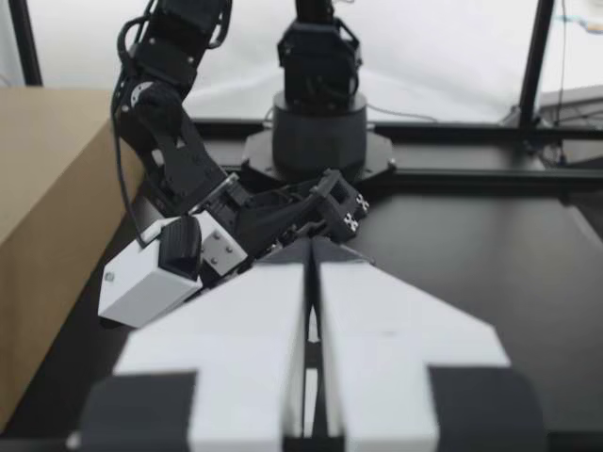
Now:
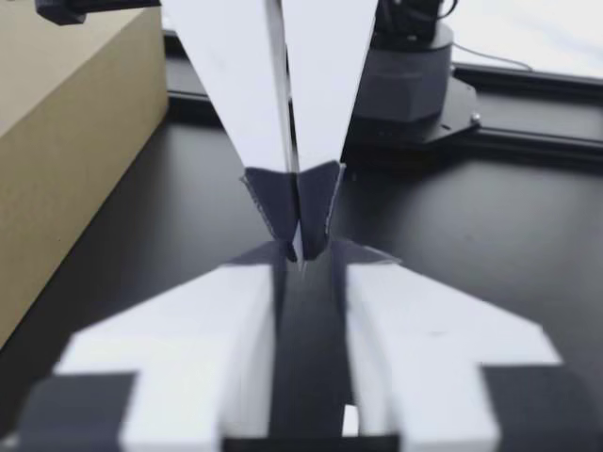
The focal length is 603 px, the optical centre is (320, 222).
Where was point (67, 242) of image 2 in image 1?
[80, 286]
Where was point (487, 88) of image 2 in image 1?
[400, 138]
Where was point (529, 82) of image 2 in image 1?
[435, 131]
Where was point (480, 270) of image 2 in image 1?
[404, 272]
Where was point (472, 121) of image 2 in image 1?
[389, 165]
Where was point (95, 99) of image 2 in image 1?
[93, 174]
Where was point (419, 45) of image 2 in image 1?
[340, 111]
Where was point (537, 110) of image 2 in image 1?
[442, 152]
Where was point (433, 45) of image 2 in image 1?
[352, 109]
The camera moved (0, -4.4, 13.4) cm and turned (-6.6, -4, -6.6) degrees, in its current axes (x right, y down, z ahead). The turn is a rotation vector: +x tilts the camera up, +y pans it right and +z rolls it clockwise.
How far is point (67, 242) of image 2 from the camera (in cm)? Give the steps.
In image 1: (80, 286)
Lens distortion: small
Without the rotation = (80, 286) rotated by (6.6, 4, 6.6) degrees = (126, 191)
Disparity in x = 126 - 67 = 59 px
Pixels from centre = 126 - 320 = -194 px
Depth = (focal length * move right - pixels from centre * move ahead) / disparity = (603 * 0 - (-194) * 13.4) / 59 = (0 - (-2599.6)) / 59 = 2599.6 / 59 = 44.1 cm
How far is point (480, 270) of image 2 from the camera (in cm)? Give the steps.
In image 1: (404, 272)
Lens distortion: small
Without the rotation = (404, 272) rotated by (6.6, 4, 6.6) degrees = (445, 215)
Disparity in y = 215 - 270 = -55 px
Pixels from centre = 215 - 222 = -7 px
Depth = (focal length * move down - pixels from centre * move ahead) / disparity = (603 * (-4.4) - (-7) * 13.4) / (-55) = (-2653.2 - (-93.8)) / (-55) = -2559.4 / (-55) = 46.5 cm
